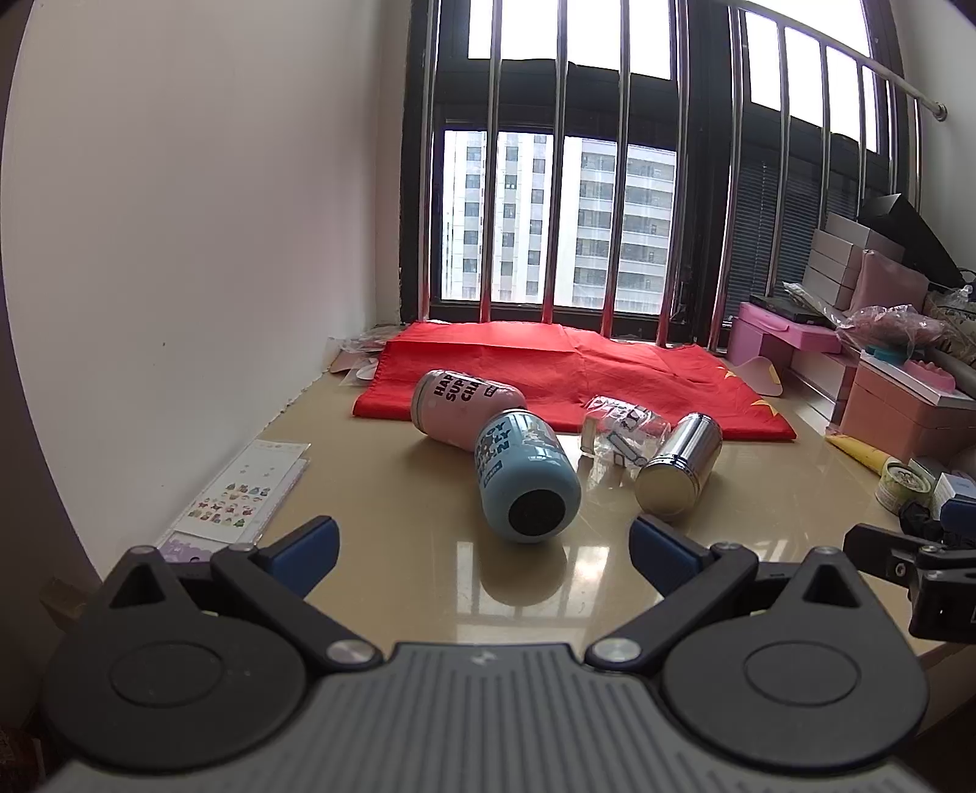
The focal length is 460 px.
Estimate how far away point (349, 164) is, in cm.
73.2
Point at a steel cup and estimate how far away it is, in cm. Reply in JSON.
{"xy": [679, 471], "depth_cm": 37.4}
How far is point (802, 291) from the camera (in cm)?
77.9
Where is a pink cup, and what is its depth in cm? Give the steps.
Position in the image: (461, 406)
Endpoints: (458, 447), (475, 377)
Apparent size = sqrt((475 - 458)^2 + (447 - 377)^2) = 72 px
Actual size: about 7.7 cm
Distance = focal length * actual size / apparent size = 460 * 7.7 / 72 = 49.2 cm
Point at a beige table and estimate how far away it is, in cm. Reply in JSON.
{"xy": [397, 549], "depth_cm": 35.7}
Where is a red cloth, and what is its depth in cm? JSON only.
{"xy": [549, 373], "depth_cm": 67.7}
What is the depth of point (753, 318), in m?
0.808
